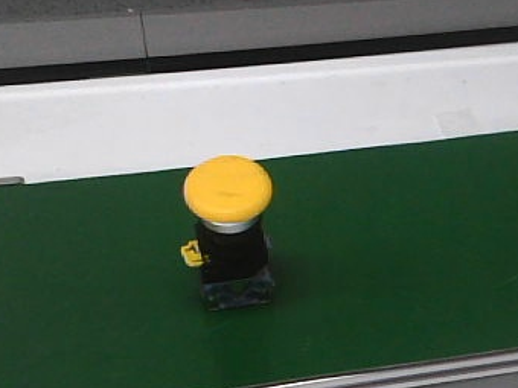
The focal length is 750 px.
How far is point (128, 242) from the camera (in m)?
0.398
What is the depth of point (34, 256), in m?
0.390
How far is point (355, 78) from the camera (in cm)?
59.6
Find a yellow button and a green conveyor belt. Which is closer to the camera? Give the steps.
Yellow button: at (227, 189), depth ≈ 32.4 cm
Green conveyor belt: at (25, 303), depth ≈ 37.3 cm
Comparison: 32.4 < 37.3
Answer: yellow button
